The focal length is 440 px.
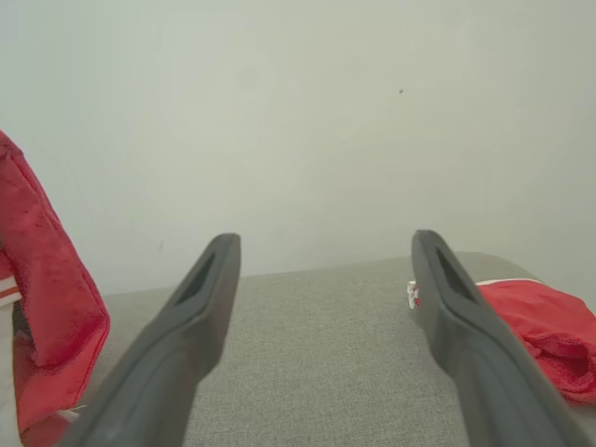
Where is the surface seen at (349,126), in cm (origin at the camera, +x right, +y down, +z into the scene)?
(7.8, -14.6, 63.6)

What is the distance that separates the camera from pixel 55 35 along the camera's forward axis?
0.589 meters

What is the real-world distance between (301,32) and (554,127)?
0.421m

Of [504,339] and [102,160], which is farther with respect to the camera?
[102,160]

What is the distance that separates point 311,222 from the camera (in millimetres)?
676

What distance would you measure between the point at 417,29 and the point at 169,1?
33.9cm

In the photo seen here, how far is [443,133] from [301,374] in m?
0.456

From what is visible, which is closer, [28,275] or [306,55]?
[28,275]

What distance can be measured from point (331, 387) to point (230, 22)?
0.492 meters

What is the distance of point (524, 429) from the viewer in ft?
0.190

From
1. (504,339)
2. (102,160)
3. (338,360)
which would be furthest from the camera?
(102,160)

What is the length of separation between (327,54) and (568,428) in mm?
613

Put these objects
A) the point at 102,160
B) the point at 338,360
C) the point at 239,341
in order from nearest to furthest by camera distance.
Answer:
1. the point at 338,360
2. the point at 239,341
3. the point at 102,160

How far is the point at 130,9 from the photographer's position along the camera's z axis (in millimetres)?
583

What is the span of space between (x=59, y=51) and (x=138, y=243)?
0.912 ft

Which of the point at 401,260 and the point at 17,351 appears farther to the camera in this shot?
the point at 401,260

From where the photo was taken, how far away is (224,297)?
97 mm

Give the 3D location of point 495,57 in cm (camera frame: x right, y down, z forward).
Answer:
(29.7, -25.0, 61.5)

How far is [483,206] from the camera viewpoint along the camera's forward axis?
2.239 feet

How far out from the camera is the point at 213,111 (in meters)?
0.623

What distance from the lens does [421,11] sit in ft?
1.952

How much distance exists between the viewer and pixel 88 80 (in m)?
0.605

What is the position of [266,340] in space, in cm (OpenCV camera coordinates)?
(-2.7, 10.5, 38.8)
